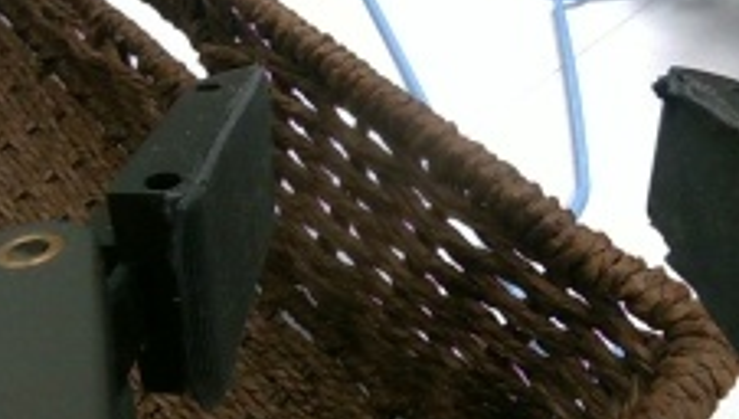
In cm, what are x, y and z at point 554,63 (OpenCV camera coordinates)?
(9.0, -7.0, 33.5)

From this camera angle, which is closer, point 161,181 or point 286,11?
point 161,181

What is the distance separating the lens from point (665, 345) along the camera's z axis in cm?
12.2

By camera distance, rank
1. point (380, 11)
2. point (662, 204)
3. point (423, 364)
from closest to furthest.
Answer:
1. point (662, 204)
2. point (423, 364)
3. point (380, 11)

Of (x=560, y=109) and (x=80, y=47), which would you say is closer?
(x=80, y=47)

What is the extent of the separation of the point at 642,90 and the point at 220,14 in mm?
221

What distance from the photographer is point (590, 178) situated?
0.957ft

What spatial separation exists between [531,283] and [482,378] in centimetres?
3.9

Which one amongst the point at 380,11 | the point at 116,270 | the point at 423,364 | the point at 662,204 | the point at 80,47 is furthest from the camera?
the point at 380,11

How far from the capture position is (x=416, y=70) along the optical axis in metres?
0.32

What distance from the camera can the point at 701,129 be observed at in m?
0.10

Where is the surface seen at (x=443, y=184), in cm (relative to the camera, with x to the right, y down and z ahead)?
(1.6, -0.5, 14.9)

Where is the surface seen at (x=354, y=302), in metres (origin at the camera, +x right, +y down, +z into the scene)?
(-0.004, 0.026, 0.201)

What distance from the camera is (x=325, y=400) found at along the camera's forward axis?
0.23 m

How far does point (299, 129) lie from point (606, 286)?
0.304 feet

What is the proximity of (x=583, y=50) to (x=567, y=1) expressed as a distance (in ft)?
0.13

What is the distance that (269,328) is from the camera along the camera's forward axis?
9.43 inches

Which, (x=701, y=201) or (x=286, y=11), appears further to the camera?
(x=286, y=11)

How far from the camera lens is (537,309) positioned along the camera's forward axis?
14.8cm

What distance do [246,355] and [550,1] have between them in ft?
0.81

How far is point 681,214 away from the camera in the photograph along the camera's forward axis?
10.3 cm

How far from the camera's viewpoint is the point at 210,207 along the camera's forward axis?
3.28 inches
